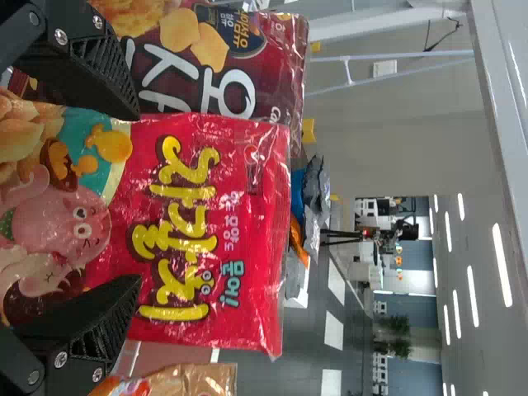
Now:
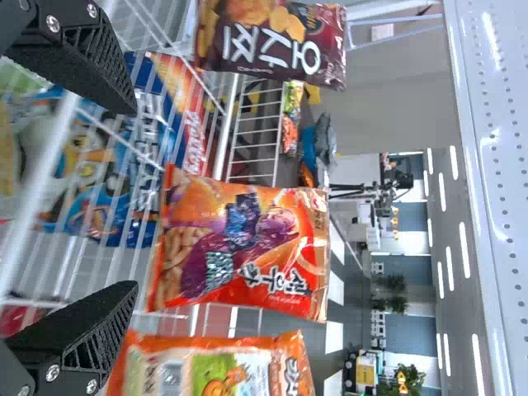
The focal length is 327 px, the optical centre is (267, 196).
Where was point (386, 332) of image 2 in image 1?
[388, 379]
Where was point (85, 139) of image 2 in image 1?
out of view
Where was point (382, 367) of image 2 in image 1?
out of view
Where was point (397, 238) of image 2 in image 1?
[400, 278]
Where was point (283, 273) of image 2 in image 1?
out of view
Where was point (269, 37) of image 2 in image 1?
[157, 60]
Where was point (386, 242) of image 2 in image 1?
[389, 281]
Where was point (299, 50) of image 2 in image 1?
[215, 85]
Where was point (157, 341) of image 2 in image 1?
out of view
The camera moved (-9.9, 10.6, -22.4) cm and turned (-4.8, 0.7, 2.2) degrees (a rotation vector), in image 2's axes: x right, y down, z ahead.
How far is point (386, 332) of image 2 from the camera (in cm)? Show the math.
Match in image 1: (388, 379)
Lens distortion: small
Without the rotation = (388, 379) rotated by (4.8, -0.7, -2.2) degrees = (385, 339)
Parallax in y = 339 - 332 = 7 px, too small to triangulate
Depth ≈ 723.8 cm
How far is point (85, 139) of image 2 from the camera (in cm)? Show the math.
Match in image 1: out of view, so can't triangulate
Depth ≈ 43.0 cm
